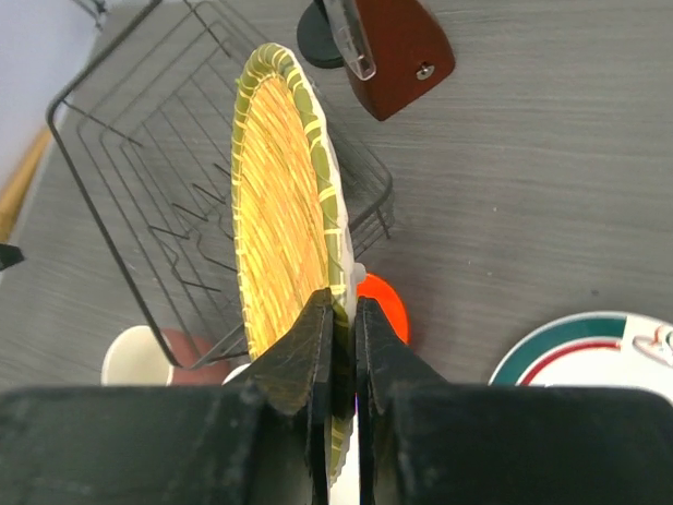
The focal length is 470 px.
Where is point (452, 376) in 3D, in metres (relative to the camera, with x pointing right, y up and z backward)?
(0.106, -0.113, -0.426)

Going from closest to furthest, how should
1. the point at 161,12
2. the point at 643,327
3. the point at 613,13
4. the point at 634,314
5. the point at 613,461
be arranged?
the point at 613,461 < the point at 643,327 < the point at 634,314 < the point at 613,13 < the point at 161,12

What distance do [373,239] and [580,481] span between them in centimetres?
46.5

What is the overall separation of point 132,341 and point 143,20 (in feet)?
1.59

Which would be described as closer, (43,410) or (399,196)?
(43,410)

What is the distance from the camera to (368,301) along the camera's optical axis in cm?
13.3

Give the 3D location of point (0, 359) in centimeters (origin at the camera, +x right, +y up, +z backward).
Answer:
(-46.4, -14.8, -66.4)

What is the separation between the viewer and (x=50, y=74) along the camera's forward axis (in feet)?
2.62

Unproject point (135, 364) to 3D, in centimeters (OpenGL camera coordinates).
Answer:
(-19.7, -11.1, -47.0)

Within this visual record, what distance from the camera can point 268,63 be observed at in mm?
179

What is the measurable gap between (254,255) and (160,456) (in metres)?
0.23

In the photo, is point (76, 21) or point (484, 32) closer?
point (484, 32)

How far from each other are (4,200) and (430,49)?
2.244 feet

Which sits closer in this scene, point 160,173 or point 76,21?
point 160,173

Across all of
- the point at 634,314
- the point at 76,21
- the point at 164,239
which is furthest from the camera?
the point at 76,21

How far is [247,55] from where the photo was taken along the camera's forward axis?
639 millimetres

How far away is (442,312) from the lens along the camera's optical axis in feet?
1.46

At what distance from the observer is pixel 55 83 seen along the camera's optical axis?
0.81 m

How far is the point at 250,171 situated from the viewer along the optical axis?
9.67 inches

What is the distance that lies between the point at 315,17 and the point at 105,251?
1.346 feet

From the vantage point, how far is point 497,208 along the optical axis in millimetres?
451

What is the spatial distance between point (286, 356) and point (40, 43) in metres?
0.90

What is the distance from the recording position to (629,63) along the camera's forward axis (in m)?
0.44
